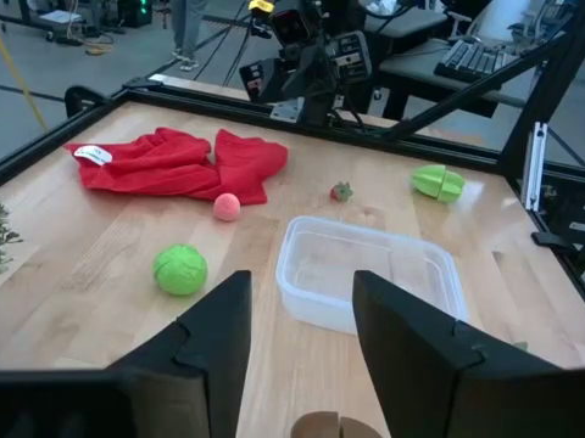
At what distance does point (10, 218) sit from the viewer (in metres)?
0.427

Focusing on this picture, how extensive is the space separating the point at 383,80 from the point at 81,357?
0.948 metres

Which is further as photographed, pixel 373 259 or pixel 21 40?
pixel 21 40

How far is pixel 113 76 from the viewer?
9.540 ft

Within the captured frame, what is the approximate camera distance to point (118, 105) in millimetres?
712

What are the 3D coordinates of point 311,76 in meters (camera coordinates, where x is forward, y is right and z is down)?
(0.495, 0.023, -0.178)

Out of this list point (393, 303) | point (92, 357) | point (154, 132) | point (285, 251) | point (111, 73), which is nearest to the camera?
point (393, 303)

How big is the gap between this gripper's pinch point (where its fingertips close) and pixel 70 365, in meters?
0.282

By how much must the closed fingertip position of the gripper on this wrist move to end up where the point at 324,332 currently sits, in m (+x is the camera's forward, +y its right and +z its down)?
(0.265, 0.026, 0.088)

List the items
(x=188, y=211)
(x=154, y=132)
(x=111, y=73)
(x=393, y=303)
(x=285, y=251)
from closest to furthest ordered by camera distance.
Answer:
(x=393, y=303) → (x=285, y=251) → (x=188, y=211) → (x=154, y=132) → (x=111, y=73)

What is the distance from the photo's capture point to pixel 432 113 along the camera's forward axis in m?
0.765

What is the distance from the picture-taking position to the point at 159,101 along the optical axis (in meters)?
0.746

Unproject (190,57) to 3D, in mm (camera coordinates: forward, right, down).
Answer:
(3219, -844, -1334)

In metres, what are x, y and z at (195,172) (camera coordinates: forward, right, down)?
(0.510, -0.127, -0.061)

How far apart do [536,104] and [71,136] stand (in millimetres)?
737

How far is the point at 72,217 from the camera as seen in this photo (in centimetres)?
44.7

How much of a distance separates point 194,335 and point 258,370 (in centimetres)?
28.4

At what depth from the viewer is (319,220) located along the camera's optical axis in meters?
0.447

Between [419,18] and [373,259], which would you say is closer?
[373,259]

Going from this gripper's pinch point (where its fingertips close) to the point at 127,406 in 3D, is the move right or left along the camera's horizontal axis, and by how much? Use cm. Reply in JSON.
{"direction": "left", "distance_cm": 1.8}

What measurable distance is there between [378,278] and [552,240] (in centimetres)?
57.5

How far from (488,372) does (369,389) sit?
305 mm

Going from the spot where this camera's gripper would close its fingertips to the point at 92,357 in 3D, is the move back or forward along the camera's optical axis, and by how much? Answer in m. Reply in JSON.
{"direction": "forward", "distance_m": 0.202}

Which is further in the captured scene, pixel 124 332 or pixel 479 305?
pixel 479 305

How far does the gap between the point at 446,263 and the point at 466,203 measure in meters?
0.264

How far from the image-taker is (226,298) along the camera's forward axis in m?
0.085

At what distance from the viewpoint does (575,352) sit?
408mm
